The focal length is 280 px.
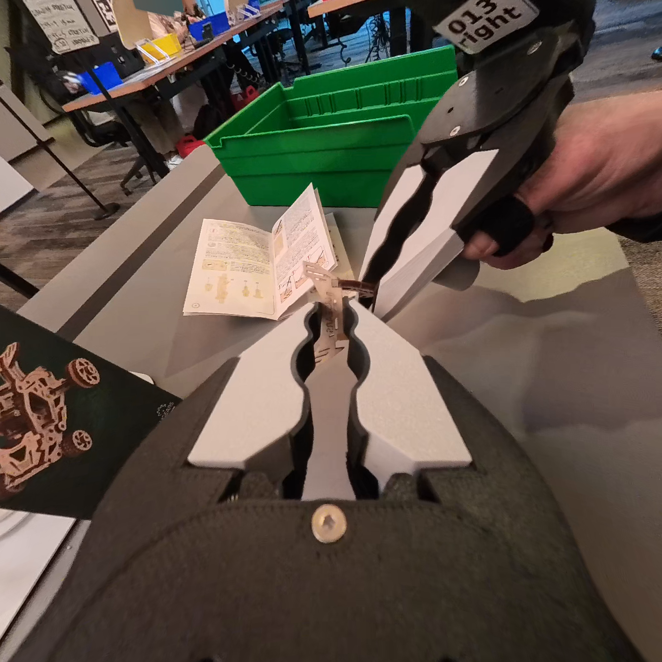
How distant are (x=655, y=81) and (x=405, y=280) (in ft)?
9.317

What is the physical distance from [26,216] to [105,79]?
2.411 meters

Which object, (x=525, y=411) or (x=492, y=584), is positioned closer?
(x=492, y=584)

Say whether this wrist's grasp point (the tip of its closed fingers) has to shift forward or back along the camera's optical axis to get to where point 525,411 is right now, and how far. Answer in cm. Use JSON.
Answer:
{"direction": "forward", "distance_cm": 3.1}

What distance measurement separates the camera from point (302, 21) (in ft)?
12.543

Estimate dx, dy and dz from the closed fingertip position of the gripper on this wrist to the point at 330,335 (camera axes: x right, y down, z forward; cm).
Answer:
(0.0, 1.8, 0.0)

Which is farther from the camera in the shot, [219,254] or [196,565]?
[219,254]

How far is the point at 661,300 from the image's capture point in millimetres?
888

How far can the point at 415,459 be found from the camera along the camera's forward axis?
2.49 inches

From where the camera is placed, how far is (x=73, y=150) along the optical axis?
4.064m

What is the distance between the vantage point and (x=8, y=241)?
8.957ft

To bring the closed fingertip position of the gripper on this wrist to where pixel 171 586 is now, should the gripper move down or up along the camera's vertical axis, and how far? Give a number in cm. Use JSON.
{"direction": "down", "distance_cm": 5.4}

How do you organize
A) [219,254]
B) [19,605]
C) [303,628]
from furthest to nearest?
1. [219,254]
2. [19,605]
3. [303,628]

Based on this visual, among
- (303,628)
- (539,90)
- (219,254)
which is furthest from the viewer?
(219,254)

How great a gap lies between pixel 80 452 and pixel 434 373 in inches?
8.98

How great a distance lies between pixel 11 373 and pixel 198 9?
3.783 meters

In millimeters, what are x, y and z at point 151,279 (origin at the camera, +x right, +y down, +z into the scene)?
(-253, -72, 391)

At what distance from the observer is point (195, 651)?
0.037 metres

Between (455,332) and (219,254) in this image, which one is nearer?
(455,332)

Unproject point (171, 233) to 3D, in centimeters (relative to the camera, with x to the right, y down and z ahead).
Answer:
(-26.5, -16.2, 46.1)

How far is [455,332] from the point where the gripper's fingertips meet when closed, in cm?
13.0

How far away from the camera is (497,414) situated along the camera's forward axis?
7.31 inches

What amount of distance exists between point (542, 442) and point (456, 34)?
23.4 cm

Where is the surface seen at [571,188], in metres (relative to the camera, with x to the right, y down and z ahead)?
(0.121, -0.072, 0.139)

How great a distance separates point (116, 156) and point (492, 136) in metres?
5.255

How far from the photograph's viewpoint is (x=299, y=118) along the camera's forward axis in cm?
49.0

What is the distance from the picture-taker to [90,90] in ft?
5.817
